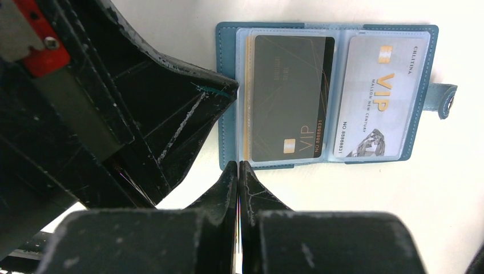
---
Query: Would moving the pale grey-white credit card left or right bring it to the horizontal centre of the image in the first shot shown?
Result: Left.
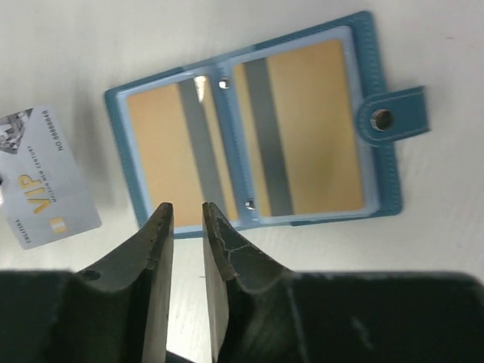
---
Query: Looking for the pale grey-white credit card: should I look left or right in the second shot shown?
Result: Left.
